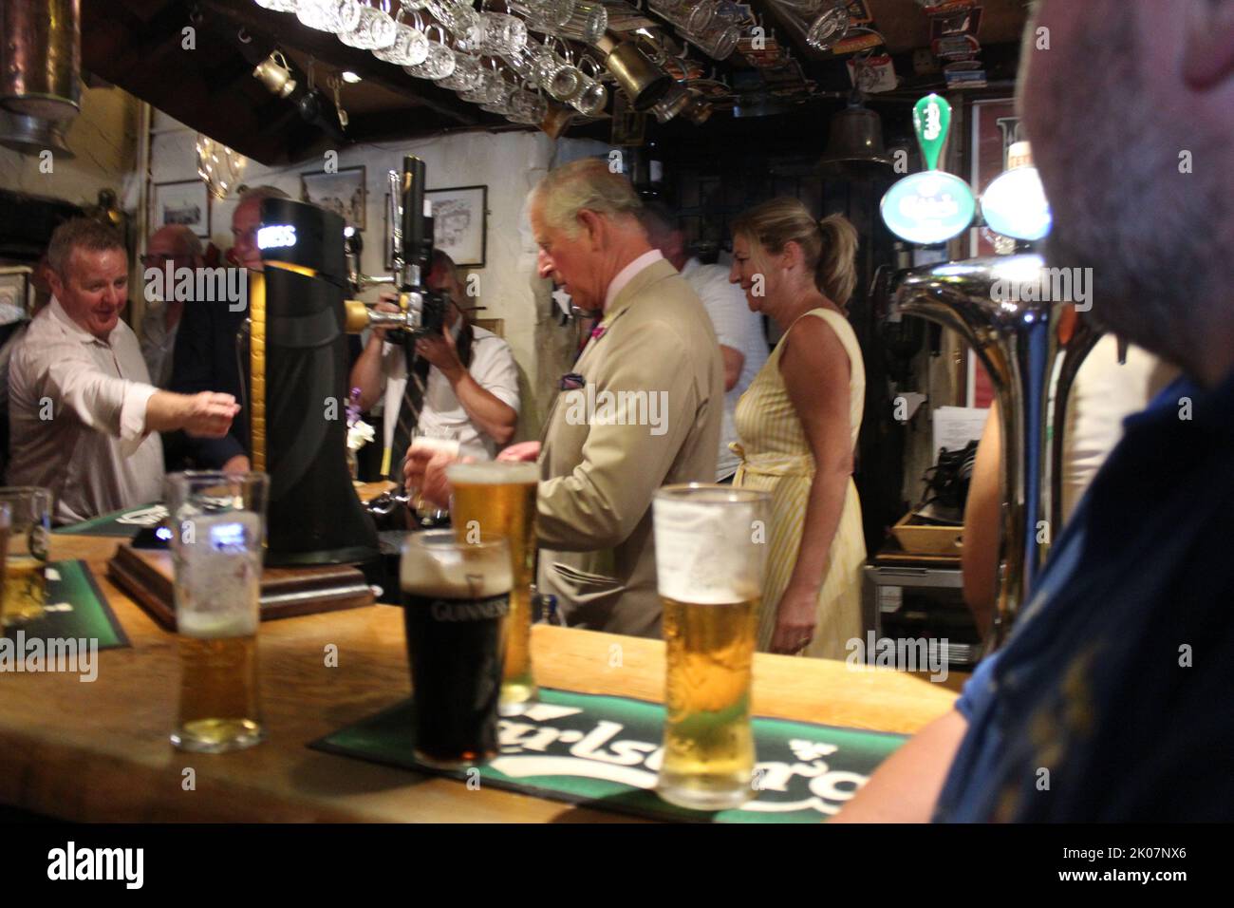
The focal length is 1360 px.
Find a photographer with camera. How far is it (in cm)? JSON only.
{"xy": [439, 378], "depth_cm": 427.1}
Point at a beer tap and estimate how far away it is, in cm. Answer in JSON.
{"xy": [406, 261], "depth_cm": 211.4}
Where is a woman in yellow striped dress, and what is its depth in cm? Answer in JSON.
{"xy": [803, 425], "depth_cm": 256.5}
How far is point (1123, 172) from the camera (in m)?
0.979
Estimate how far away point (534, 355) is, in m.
4.697
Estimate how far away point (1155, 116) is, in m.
0.965
